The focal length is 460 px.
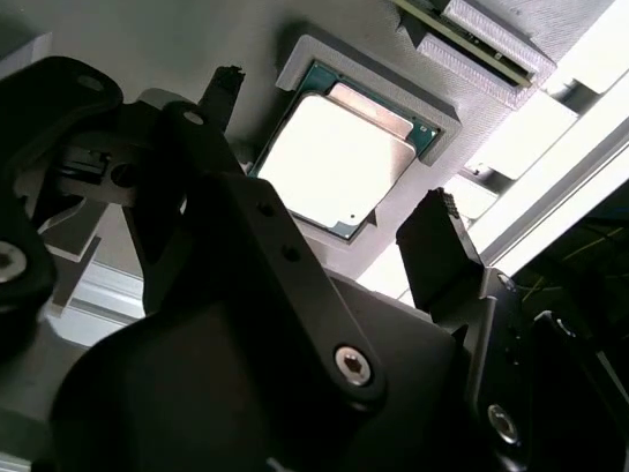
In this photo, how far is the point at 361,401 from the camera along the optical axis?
0.212 ft

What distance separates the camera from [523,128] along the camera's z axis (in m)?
0.165

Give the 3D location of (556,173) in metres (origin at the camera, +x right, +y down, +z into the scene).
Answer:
(0.092, -0.024, 0.176)

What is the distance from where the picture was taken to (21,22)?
5.28 inches

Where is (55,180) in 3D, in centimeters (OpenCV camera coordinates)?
(-5.3, -1.1, 9.2)

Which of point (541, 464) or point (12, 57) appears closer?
point (541, 464)

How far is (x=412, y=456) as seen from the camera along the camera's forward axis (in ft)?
0.230

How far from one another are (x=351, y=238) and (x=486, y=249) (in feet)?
0.224

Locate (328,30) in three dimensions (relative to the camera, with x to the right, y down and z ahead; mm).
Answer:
(4, -61, 136)

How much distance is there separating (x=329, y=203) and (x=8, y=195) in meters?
0.108

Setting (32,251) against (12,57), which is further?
(12,57)

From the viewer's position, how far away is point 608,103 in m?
0.157

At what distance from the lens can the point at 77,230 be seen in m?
0.152

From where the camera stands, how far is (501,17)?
134mm

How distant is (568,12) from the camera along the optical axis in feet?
0.437

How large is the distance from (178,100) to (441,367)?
9.0 centimetres

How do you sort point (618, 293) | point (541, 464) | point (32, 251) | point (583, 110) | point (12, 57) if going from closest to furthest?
point (32, 251)
point (541, 464)
point (12, 57)
point (583, 110)
point (618, 293)

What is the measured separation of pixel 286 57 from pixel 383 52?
3.0 centimetres

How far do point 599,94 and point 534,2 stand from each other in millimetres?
46

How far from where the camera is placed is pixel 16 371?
0.058m

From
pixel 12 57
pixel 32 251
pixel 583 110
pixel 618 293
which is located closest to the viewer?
pixel 32 251

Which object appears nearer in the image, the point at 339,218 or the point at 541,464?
the point at 541,464

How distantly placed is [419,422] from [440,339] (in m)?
0.025
